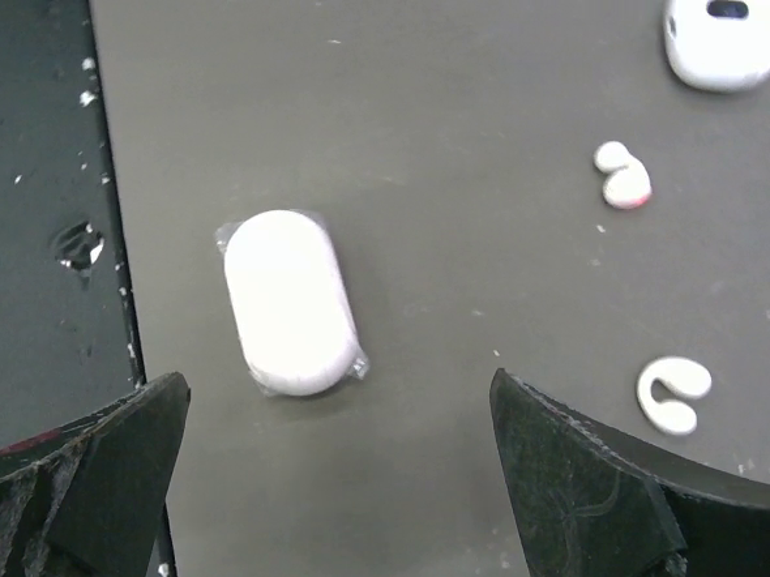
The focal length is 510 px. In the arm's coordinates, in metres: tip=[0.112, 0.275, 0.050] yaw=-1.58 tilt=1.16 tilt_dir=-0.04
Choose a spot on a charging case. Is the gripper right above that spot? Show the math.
Charging case: at (719, 38)
Spot straight below the gripper: (330, 404)
Offset right in the picture ≈ 0.163 m
Offset up in the picture ≈ 0.155 m
Picture right, in the arm's axes = (cos(yaw), sin(yaw)) = (cos(-1.58), sin(-1.58)) = (-0.009, -1.000)
Picture up, in the arm's axes = (-sin(yaw), cos(yaw)) = (1.000, -0.009)
Move = offset right · picture right + offset up · picture up = 0.163 · (-0.009, -1.000) + 0.155 · (1.000, -0.009) = (0.154, -0.164) m
Target = tip + move = (0.112, 0.275) + (0.154, -0.164) = (0.266, 0.111) m
Length of the move = √(0.154² + (-0.164)²) = 0.225 m
Lined up (within 0.02 m)? 0.225 ≥ 0.02, so no
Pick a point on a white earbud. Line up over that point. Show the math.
White earbud: at (681, 375)
Spot straight below the gripper: (330, 404)
Offset right in the picture ≈ 0.132 m
Offset up in the picture ≈ 0.011 m
Picture right, in the arm's axes = (cos(yaw), sin(yaw)) = (cos(-1.58), sin(-1.58)) = (-0.009, -1.000)
Picture up, in the arm's axes = (-sin(yaw), cos(yaw)) = (1.000, -0.009)
Move = offset right · picture right + offset up · picture up = 0.132 · (-0.009, -1.000) + 0.011 · (1.000, -0.009) = (0.010, -0.132) m
Target = tip + move = (0.112, 0.275) + (0.010, -0.132) = (0.122, 0.143) m
Length of the move = √(0.010² + (-0.132)²) = 0.132 m
Lined up before moving (within 0.02 m)? 0.132 ≥ 0.02, so no
